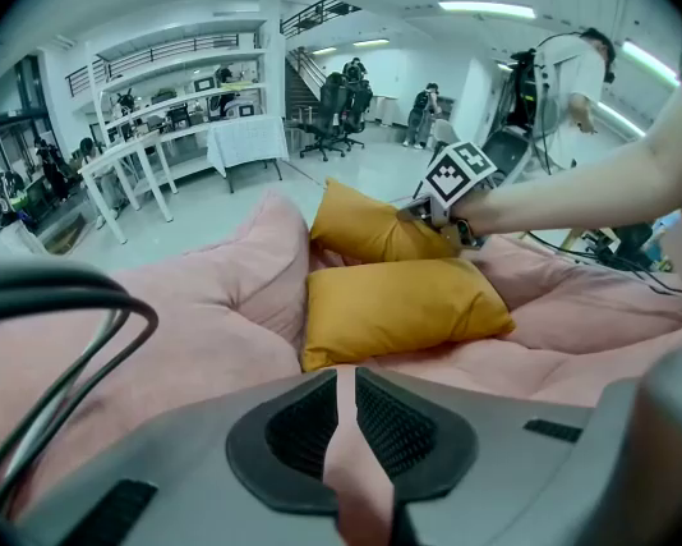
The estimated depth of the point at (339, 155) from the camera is 2.6 meters.
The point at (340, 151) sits 2.6 meters from the camera.
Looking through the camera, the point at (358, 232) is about 0.4 meters away.
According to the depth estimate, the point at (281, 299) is 0.3 meters from the camera.
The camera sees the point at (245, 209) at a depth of 1.5 meters.
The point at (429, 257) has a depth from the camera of 0.4 meters.
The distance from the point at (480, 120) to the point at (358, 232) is 6.2 meters.
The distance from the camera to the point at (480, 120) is 3.6 meters.
